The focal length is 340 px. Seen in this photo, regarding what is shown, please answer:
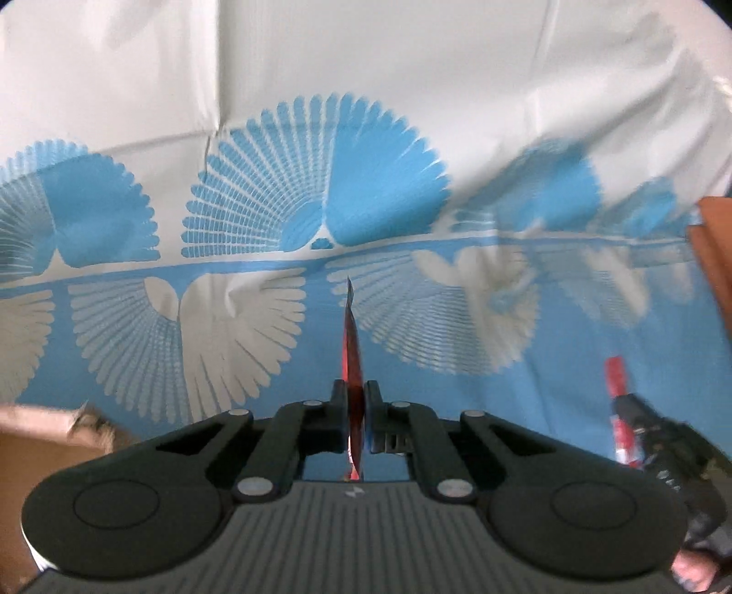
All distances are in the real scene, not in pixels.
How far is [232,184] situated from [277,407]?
8.30 inches

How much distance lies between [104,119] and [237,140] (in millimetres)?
139

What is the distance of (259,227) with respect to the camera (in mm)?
319

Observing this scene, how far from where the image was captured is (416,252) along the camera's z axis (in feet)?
1.125

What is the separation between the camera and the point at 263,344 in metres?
0.280

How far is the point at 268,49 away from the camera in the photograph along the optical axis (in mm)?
222

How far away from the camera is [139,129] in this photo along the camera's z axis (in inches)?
9.34

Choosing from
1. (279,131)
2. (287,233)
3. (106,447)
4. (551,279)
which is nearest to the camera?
(106,447)

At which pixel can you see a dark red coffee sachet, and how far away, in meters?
(351, 351), 0.149 meters

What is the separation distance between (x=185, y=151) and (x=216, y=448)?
296 mm

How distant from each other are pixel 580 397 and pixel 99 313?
1.637ft

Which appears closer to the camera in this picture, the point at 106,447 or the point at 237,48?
the point at 106,447

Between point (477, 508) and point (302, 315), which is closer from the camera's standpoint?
point (477, 508)

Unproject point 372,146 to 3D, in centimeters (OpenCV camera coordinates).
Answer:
(1.5, -15.6, 30.8)

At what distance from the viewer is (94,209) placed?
0.271 metres

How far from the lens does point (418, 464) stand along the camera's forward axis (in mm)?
70

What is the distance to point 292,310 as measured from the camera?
29.8 cm

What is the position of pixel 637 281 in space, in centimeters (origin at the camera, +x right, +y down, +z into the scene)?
(43.2, -3.7, 39.3)
